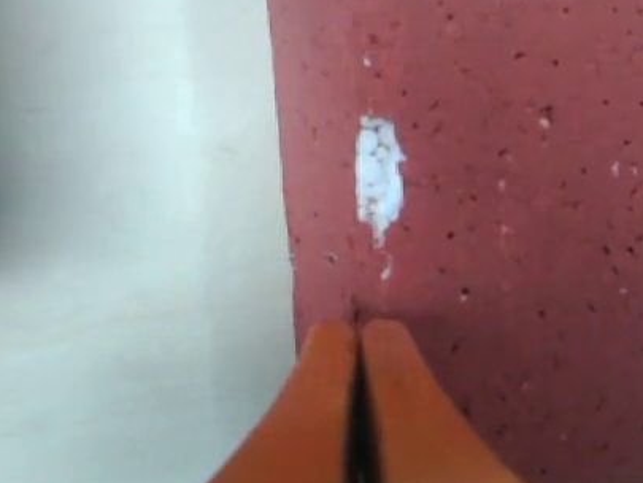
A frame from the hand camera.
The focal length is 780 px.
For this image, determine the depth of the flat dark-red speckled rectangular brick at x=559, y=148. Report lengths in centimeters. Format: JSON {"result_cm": 12.3}
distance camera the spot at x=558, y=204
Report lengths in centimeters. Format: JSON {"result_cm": 12.5}
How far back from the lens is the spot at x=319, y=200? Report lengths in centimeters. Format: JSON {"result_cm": 13.4}
